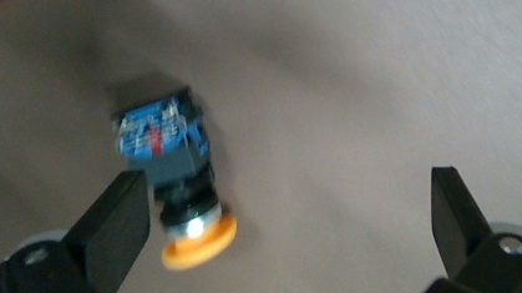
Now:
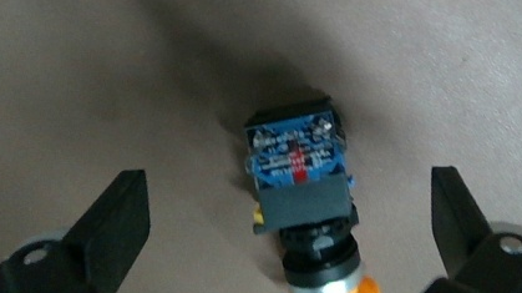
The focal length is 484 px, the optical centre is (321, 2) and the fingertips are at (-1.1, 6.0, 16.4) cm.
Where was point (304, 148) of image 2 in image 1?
[156, 130]
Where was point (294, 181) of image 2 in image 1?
[152, 154]
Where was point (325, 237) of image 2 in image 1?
[183, 190]
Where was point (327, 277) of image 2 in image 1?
[187, 216]
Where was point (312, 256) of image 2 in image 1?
[173, 203]
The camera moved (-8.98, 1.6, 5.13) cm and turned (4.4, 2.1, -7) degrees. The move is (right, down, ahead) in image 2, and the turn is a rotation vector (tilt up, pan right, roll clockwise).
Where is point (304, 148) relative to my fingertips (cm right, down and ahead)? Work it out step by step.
Same point in image 1: (156, 130)
Lens distortion: small
With the camera's turn undone = (156, 130) rotated by (-4.4, -2.1, 7) degrees = (115, 150)
Disparity in x = 115 − 304 = -189 px
Pixels from centre = 115 − 321 = -206 px
Depth = (focal length × move right − pixels from centre × move ahead) / disparity = (484 × (-8.98) − (-206) × 5.13) / (-189) = (-4346.32 − (-1056.78)) / (-189) = -3289.54 / (-189) = 17.4 cm
Right of the camera = (x − centre x) × depth / focal length = (304 − 321) × 17.4 / 484 = -0.6 cm
Down from the camera = (y − centre y) × depth / focal length = (148 − 2) × 17.4 / 484 = 5.2 cm
From the fingertips = (right, down, depth) − fingertips = (-0.6, 5.2, 17.4) − (-1.1, 6.0, 16.4) = (0.5, -0.8, 1.0) cm
Is that point where the fingertips would close? maybe
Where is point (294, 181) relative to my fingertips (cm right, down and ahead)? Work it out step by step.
Same point in image 1: (152, 154)
Lens distortion: small
With the camera's turn undone = (152, 154) rotated by (-4.4, -2.1, 7) degrees = (107, 174)
Disparity in x = 107 − 294 = -187 px
Pixels from centre = 107 − 321 = -214 px
Depth = (focal length × move right − pixels from centre × move ahead) / disparity = (484 × (-8.98) − (-214) × 5.13) / (-187) = (-4346.32 − (-1097.82)) / (-187) = -3248.5 / (-187) = 17.4 cm
Right of the camera = (x − centre x) × depth / focal length = (294 − 321) × 17.4 / 484 = -1.0 cm
Down from the camera = (y − centre y) × depth / focal length = (181 − 2) × 17.4 / 484 = 6.4 cm
From the fingertips = (right, down, depth) − fingertips = (-1.0, 6.4, 17.4) − (-1.1, 6.0, 16.4) = (0.1, 0.4, 1.0) cm
Is that point where the fingertips would close? maybe
